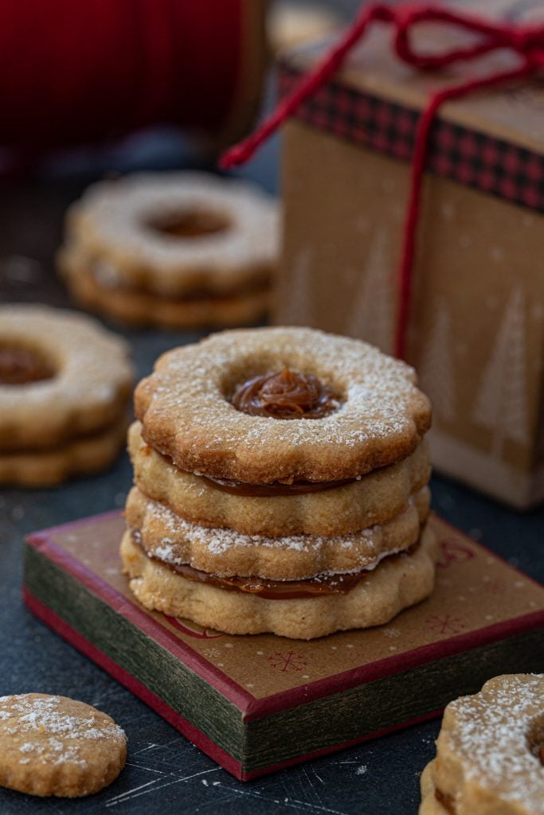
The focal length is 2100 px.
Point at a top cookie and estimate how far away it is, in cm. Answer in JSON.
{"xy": [282, 408], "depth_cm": 41.8}
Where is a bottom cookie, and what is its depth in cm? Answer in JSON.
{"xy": [284, 613], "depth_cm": 41.0}
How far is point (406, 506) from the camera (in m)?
0.419
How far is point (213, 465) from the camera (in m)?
0.399
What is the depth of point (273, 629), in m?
0.413
